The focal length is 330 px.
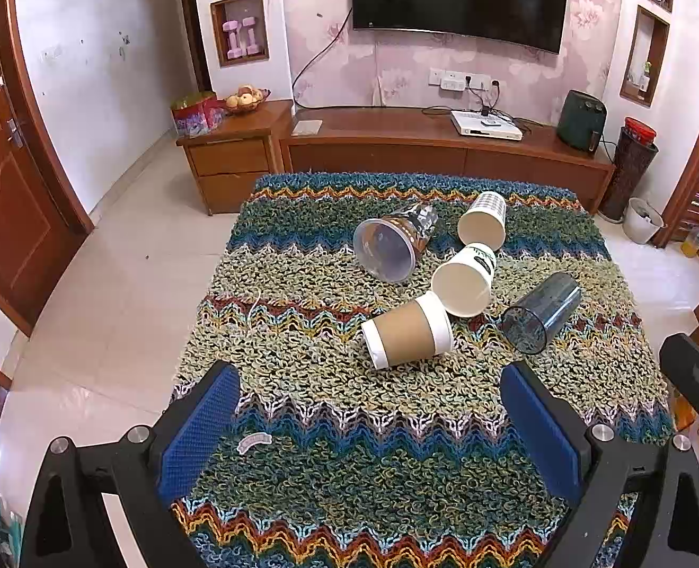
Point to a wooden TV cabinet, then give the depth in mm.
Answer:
(444,152), 1319 mm

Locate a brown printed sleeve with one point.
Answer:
(394,242)

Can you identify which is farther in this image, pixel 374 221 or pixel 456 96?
pixel 456 96

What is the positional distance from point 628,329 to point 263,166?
1.422m

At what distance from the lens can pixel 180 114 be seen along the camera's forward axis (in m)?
1.144

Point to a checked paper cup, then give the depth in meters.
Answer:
(483, 224), 0.420 meters

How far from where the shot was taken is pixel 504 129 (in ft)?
4.216

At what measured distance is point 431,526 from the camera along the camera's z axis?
23.8cm

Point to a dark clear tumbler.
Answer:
[540, 313]

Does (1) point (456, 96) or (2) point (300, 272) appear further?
(1) point (456, 96)

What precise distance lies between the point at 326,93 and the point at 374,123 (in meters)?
0.361

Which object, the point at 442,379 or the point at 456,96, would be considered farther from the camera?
the point at 456,96

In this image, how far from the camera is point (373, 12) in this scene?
1.125m

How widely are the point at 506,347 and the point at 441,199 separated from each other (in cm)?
29.0

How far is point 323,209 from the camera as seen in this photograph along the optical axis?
1.745 feet

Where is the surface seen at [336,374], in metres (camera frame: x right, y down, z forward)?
(-0.015, 0.099, 0.349)

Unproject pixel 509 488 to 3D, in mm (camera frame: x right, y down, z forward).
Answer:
(156, 208, 250)

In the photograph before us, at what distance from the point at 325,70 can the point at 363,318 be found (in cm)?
154.4

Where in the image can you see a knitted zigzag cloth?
[365, 449]

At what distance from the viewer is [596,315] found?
0.362 metres

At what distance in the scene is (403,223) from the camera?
1.278 ft

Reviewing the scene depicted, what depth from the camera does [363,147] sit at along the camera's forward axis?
4.436 feet

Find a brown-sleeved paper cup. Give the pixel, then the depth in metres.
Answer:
(407, 330), 0.315 metres
